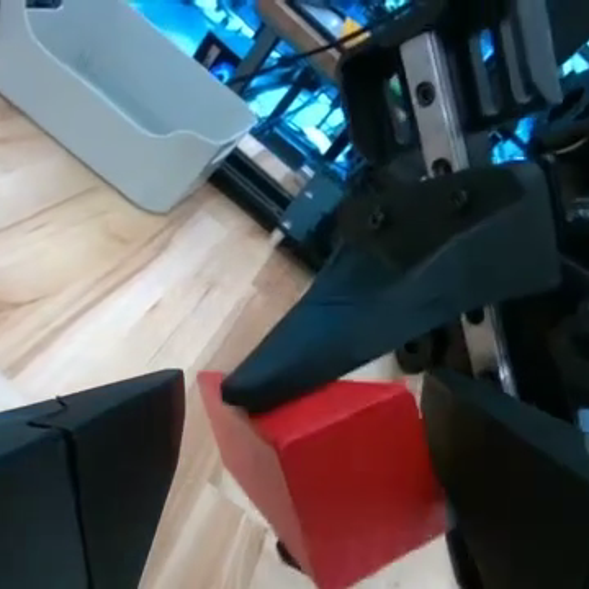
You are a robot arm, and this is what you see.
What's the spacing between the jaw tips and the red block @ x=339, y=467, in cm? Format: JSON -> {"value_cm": 2.3}
